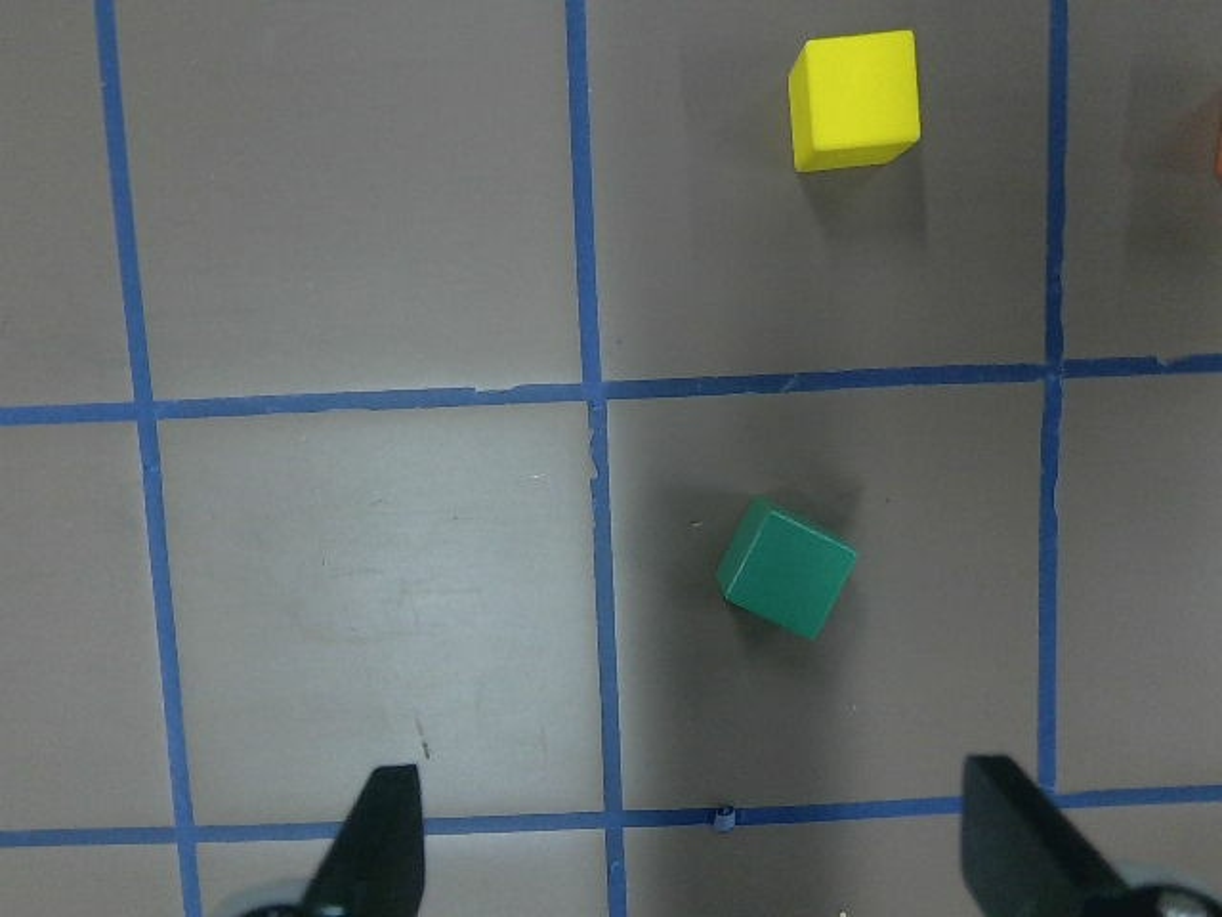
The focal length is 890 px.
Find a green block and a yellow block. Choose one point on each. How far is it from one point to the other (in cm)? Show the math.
Green block: pixel (785, 568), depth ≈ 44.1 cm
Yellow block: pixel (858, 98), depth ≈ 41.6 cm
Offset in the image plane ≈ 22.4 cm
Depth offset = 44.1 − 41.6 = 2.5 cm
Total distance = √(offset in the image plane² + depth offset²) = √(22.4² + 2.5²) = 22.5 cm
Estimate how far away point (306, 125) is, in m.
0.456
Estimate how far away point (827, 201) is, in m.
0.459
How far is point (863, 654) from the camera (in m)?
0.500
